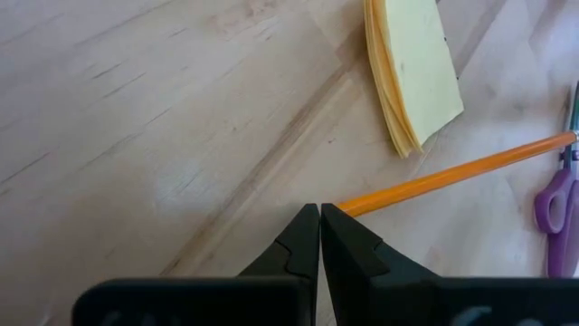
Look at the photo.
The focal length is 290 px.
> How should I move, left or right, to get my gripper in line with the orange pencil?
right
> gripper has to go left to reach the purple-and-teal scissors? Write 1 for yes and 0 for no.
0
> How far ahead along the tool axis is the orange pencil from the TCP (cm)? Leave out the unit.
1.5
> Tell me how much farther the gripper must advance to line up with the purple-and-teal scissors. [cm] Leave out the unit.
11.4
